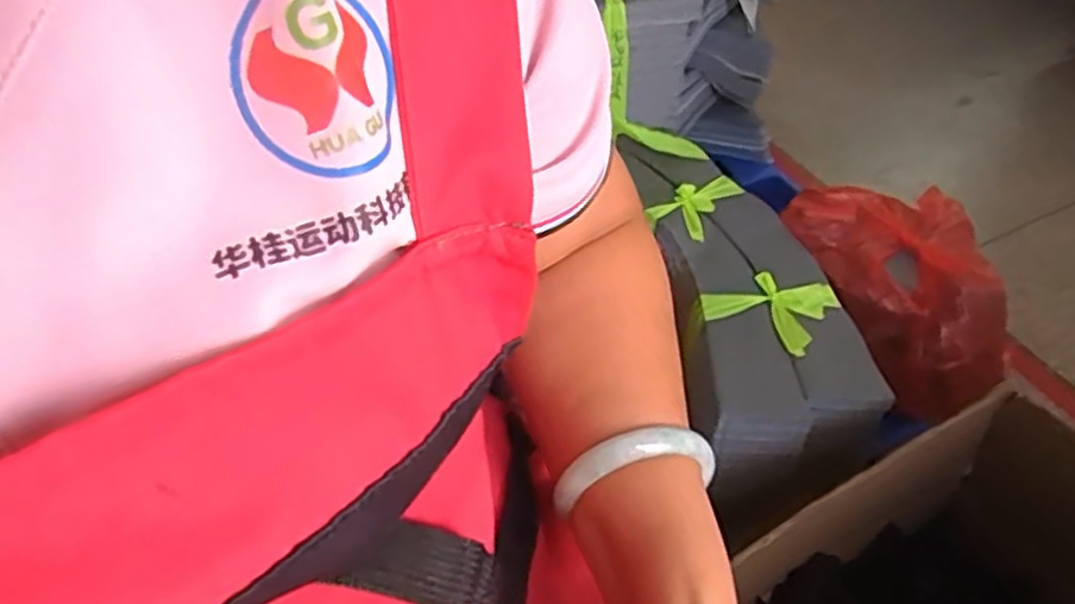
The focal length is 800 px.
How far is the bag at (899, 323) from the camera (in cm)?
109.6
